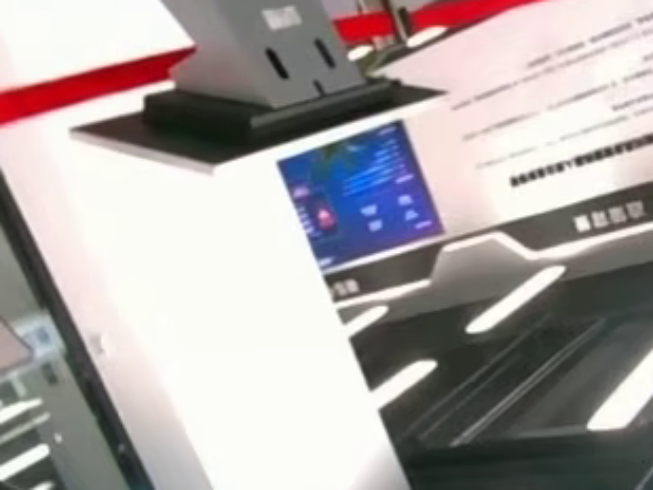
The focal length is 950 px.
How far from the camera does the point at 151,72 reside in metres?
1.524

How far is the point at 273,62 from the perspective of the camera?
1407 mm

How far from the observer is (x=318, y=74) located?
1.447 metres

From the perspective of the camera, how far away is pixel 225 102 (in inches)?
56.82

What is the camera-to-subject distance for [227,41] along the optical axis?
1.391m

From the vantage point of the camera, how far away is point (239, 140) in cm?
133.6

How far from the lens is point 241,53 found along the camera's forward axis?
138.0cm
